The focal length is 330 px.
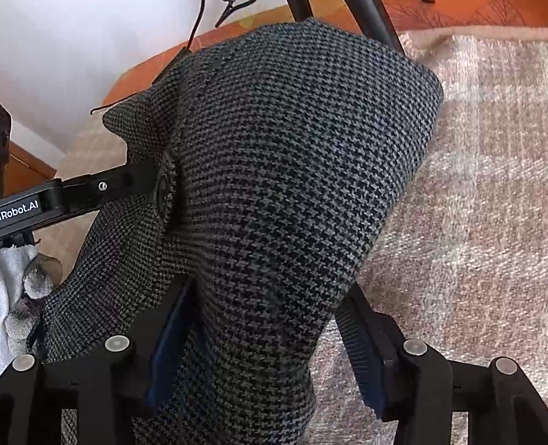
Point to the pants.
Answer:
[283,199]

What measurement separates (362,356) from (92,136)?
0.434 meters

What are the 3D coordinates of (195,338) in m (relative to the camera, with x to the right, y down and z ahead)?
(-0.024, 0.037, 0.099)

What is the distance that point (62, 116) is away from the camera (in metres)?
0.824

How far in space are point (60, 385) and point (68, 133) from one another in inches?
46.04

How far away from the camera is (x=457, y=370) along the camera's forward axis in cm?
6.6

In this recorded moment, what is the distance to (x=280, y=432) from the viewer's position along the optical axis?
7.9 cm

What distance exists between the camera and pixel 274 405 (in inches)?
3.20

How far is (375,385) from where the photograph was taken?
0.070m

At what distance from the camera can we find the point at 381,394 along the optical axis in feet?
0.215

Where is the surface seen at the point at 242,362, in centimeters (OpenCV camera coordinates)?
(-0.8, 3.9, 8.8)

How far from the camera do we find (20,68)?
0.591 m

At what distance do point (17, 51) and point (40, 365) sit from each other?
31.72 inches

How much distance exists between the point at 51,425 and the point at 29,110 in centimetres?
125.3

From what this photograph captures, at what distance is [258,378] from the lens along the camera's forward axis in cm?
8.5
